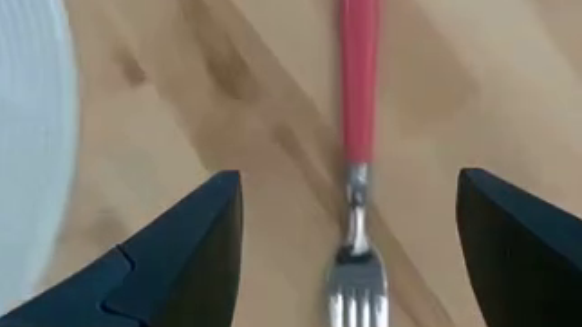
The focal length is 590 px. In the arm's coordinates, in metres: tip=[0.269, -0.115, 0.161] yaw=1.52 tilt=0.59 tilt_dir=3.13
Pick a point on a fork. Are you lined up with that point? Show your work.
Fork: pixel (355, 168)
Going straight down, the gripper lands at: (339, 223)
Gap right in the picture ≈ 0.007 m
Gap up in the picture ≈ 0.025 m
Picture right, in the arm's axes = (cos(yaw), sin(yaw)) = (cos(1.52), sin(1.52)) = (0.051, 0.999)
Picture up, in the arm's axes = (-sin(yaw), cos(yaw)) = (-0.999, 0.051)
Move = gap right · picture right + gap up · picture up = 0.007 · (0.051, 0.999) + 0.025 · (-0.999, 0.051) = (-0.025, 0.008) m
Goal = tip + move = (0.269, -0.115) + (-0.025, 0.008) = (0.244, -0.107) m
Distance to move = √((-0.025)² + 0.008²) = 0.026 m
Lined up (within 0.02 m)? 0.026 ≥ 0.02, so no
